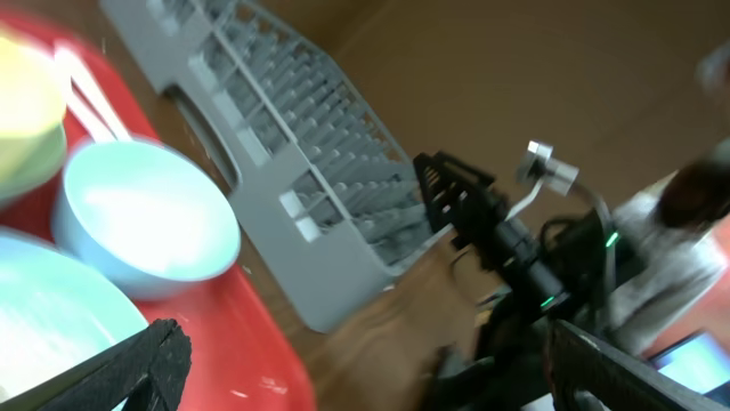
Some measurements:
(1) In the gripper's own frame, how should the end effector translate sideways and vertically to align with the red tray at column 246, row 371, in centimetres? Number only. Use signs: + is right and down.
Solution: [-8.8, 15.9]
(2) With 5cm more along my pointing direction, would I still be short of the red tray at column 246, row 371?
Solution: yes
